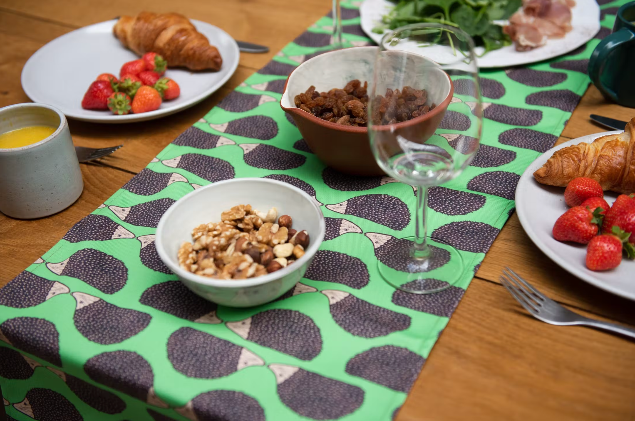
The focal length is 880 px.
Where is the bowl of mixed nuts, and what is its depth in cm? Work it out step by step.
Pixel: (241, 239)
Edge pixels: (157, 249), (324, 229)
Apparent size = sqrt((324 - 157)**2 + (249 - 229)**2) = 168 px
Real size ~ 13.5 cm
Distance from the camera = focal length * real size / apparent size = 880 * 13.5 / 168 = 70.7 cm
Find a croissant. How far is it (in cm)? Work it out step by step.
Pixel: (168, 39)
Edge pixels: (117, 21), (222, 58)
Apparent size = sqrt((222 - 117)**2 + (58 - 21)**2) = 111 px
Real size ~ 12.6 cm
Distance from the camera = focal length * real size / apparent size = 880 * 12.6 / 111 = 99.9 cm
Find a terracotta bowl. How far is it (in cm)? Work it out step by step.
Pixel: (353, 138)
Edge pixels: (290, 115), (452, 91)
Apparent size = sqrt((452 - 290)**2 + (115 - 91)**2) = 164 px
Real size ~ 14.9 cm
Distance from the camera = focal length * real size / apparent size = 880 * 14.9 / 164 = 80.0 cm
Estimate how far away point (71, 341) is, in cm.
68.1
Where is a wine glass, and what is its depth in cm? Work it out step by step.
Pixel: (425, 139)
Edge pixels: (419, 292), (430, 23)
Apparent size = sqrt((430 - 419)**2 + (292 - 23)**2) = 269 px
Real size ~ 21.1 cm
Distance from the camera = focal length * real size / apparent size = 880 * 21.1 / 269 = 69.0 cm
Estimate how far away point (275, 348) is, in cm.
66.8
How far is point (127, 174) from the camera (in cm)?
86.6
